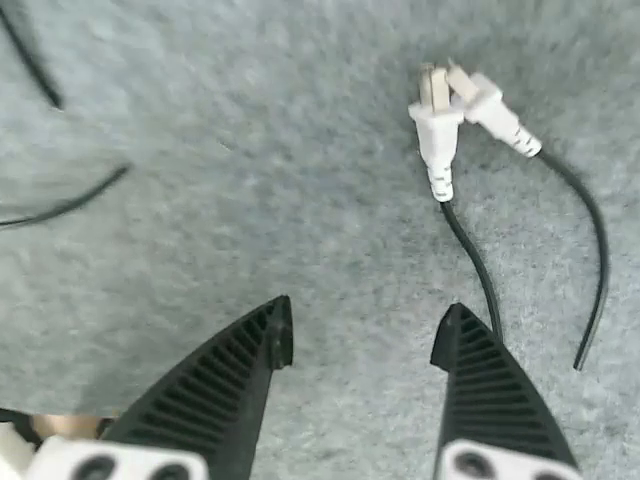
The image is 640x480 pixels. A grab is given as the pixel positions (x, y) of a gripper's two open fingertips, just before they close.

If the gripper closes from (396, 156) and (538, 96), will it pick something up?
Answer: Yes

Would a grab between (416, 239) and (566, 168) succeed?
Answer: No

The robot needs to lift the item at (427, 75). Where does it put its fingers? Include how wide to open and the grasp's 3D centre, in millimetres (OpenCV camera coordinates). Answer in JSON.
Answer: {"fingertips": [[387, 163], [530, 81]], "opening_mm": 64, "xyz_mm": [51, -47, 181]}

